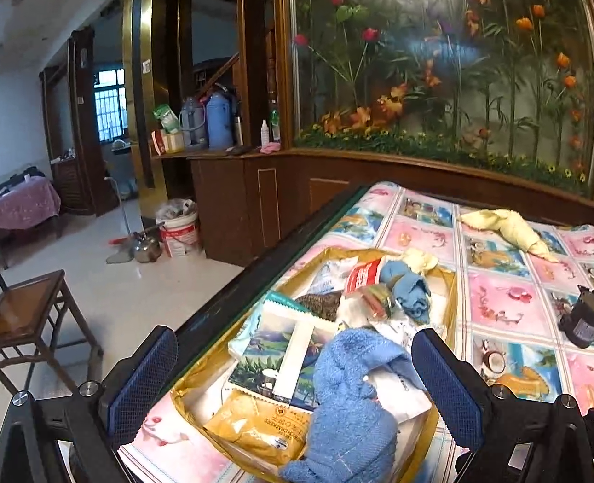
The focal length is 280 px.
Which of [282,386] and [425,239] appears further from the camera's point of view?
[425,239]

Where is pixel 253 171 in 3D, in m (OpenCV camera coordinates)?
(-0.238, -0.381, 1.511)

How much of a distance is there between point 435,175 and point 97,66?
5183 millimetres

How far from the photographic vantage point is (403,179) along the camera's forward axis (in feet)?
4.25

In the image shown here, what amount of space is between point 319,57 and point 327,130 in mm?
413

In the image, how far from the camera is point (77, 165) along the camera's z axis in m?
2.68

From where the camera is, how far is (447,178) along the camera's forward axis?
1.19 m

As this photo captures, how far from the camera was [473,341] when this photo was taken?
0.26 m

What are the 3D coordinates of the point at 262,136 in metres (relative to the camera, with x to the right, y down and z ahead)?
(-0.190, -0.595, 1.519)

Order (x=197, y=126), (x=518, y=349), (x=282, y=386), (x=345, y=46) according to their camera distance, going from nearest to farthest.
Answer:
1. (x=282, y=386)
2. (x=518, y=349)
3. (x=345, y=46)
4. (x=197, y=126)

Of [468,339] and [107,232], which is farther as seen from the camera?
[107,232]

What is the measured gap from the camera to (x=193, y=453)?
0.17m

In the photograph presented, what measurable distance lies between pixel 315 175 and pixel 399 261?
125.2 centimetres

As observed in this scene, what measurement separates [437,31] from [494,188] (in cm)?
80.5

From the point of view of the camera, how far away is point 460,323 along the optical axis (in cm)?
28.9

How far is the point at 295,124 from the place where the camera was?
58.16 inches

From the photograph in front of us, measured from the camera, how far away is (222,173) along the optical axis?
1556 mm

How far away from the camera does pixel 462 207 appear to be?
634 millimetres

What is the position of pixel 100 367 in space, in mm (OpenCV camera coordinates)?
(-937, 588, 1019)

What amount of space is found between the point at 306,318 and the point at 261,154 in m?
1.36

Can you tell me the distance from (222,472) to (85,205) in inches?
153.37

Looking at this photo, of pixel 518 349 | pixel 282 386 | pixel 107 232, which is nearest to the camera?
pixel 282 386

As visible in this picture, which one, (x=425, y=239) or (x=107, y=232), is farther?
(x=107, y=232)
